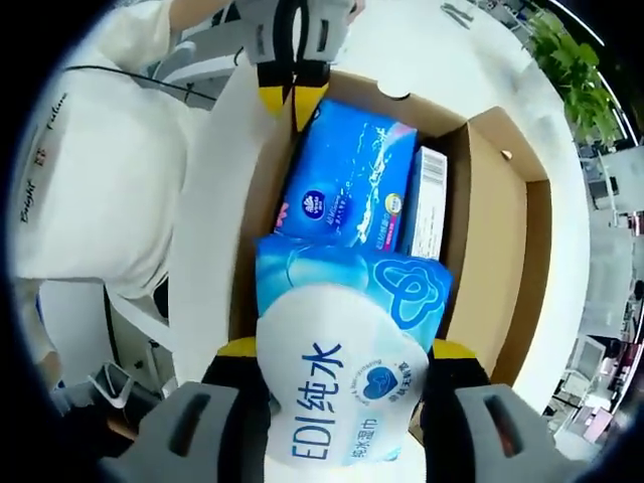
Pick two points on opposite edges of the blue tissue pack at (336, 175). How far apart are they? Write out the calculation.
Physical size ≈ 9.2 cm
Endpoints: (295, 163), (404, 195)
Size in pixels = √((404 − 295)² + (195 − 163)²) = 114 px
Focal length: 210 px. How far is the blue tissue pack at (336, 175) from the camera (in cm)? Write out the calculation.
Distance = focal length × physical size ÷ size in pixels = 210 × 9.2 ÷ 114 = 16.9 cm
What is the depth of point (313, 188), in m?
0.154
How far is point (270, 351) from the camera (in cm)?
7.0
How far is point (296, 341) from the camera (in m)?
0.070
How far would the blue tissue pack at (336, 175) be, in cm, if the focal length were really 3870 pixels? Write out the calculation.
Distance = focal length × physical size ÷ size in pixels = 3870 × 9.2 ÷ 114 = 312.3 cm
